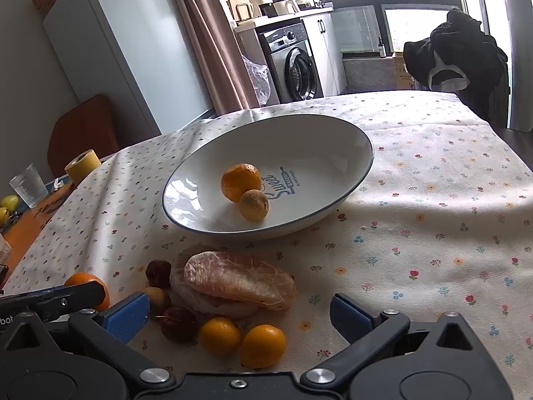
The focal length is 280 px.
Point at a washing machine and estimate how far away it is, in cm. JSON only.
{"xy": [288, 52], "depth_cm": 154.0}
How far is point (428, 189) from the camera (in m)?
0.21
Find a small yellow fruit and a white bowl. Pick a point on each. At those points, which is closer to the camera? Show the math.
Small yellow fruit: at (254, 201), depth ≈ 23.6 cm
White bowl: at (311, 160), depth ≈ 28.9 cm
Depths: 23.6 < 28.9
Closer to the camera: small yellow fruit
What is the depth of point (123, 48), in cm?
81.2
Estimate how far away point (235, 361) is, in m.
0.16
